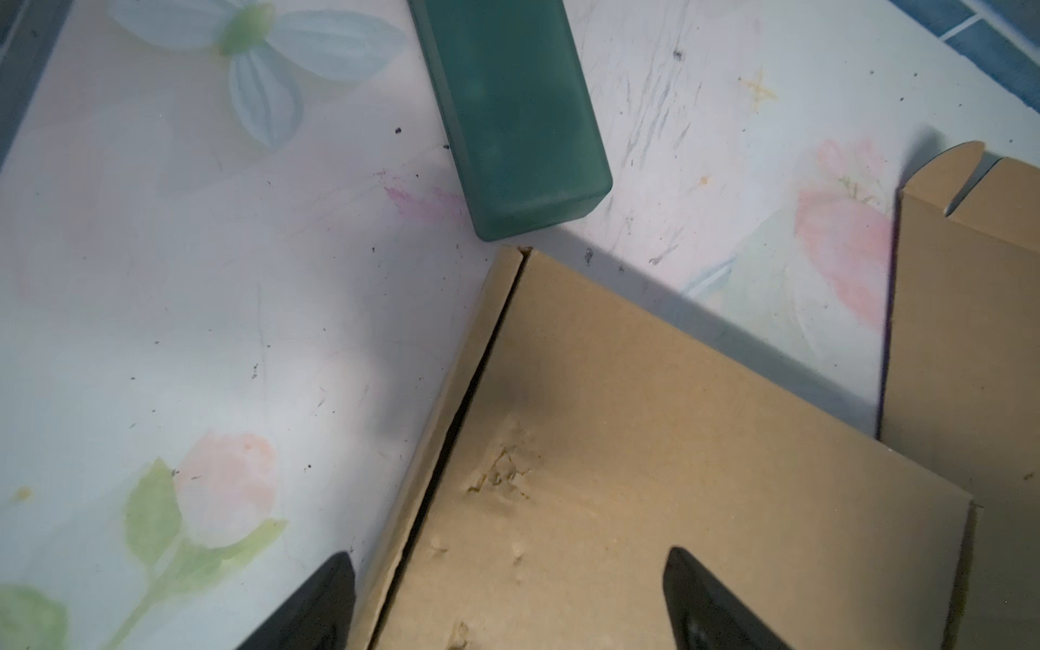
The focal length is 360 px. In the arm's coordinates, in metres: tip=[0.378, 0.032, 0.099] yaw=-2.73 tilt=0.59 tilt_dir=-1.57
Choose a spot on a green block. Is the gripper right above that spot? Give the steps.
Green block: pixel (518, 112)
Going straight down, the gripper lands at: (476, 517)
Offset right in the picture ≈ 0.024 m
Offset up in the picture ≈ 0.160 m
Picture right, in the arm's axes = (cos(yaw), sin(yaw)) = (cos(-2.73), sin(-2.73)) = (-0.916, -0.400)
Picture up, in the arm's axes = (-sin(yaw), cos(yaw)) = (0.400, -0.916)
Move = offset right · picture right + offset up · picture up = 0.024 · (-0.916, -0.400) + 0.160 · (0.400, -0.916) = (0.042, -0.156) m
Goal = tip + move = (0.378, 0.032) + (0.042, -0.156) = (0.420, -0.124) m
Distance to move = √(0.042² + (-0.156)²) = 0.162 m
Lined up (within 0.02 m)? 0.162 ≥ 0.02, so no
